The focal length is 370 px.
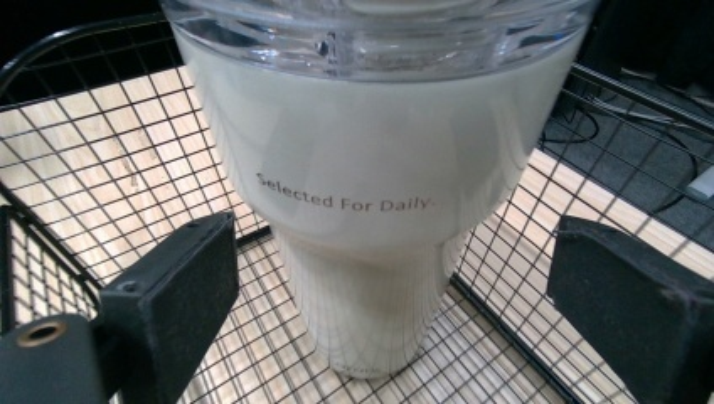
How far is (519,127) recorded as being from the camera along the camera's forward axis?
79 mm

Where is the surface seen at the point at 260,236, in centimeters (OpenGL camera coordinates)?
(-7.5, -2.7, -28.5)

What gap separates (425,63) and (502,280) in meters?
0.232

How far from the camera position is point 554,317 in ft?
0.787

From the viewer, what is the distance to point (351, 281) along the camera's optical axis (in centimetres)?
12.0

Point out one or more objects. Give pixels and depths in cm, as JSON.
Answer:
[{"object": "cream tumbler", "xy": [371, 219], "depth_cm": 8.5}]

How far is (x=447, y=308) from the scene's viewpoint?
24.4 centimetres

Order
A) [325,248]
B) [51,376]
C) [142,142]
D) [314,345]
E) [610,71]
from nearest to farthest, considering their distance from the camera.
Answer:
[51,376] → [325,248] → [314,345] → [142,142] → [610,71]

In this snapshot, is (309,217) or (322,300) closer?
(309,217)

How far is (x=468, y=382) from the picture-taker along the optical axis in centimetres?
21.1

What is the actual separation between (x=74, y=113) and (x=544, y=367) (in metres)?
0.501

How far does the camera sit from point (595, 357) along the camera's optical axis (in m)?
0.221

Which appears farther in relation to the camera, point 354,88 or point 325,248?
point 325,248

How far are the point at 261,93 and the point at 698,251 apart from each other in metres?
0.354

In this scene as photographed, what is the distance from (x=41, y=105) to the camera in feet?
1.351

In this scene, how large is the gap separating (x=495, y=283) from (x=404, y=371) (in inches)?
3.58

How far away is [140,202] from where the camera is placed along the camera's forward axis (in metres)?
0.311

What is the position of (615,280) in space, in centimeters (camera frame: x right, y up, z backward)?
(5.1, -1.6, -7.2)
